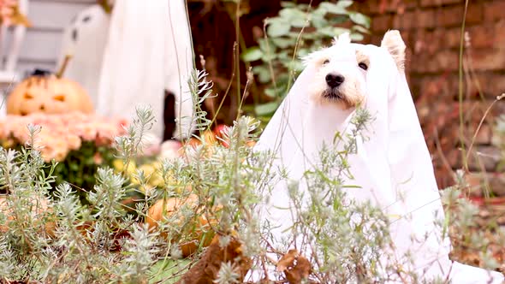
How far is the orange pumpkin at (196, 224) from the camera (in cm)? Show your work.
Opposite edges: (158, 200), (197, 249)
True size ≈ 12.8 cm
Size in pixels = sqrt((197 - 158)^2 + (249 - 200)^2) = 63 px
Focal length ≈ 1920 px
Distance = focal length * true size / size in pixels = 1920 * 12.8 / 63 = 390.1 cm
